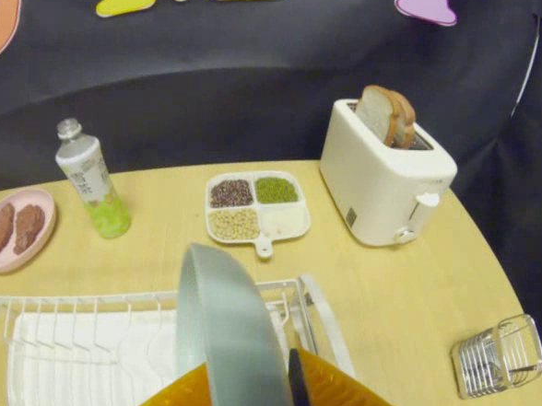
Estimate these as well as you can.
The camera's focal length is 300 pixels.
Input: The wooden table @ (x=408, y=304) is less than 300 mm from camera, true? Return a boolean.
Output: False
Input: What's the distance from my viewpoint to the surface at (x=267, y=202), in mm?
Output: 505 mm, roughly.
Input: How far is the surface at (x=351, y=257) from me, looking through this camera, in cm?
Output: 44.2 cm or so.
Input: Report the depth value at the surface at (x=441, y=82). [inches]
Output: Somewhere near 22.6 in.
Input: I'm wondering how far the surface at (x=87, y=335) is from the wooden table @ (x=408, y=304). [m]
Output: Somewhere around 0.450 m.
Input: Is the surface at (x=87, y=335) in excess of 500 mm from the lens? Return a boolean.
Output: False
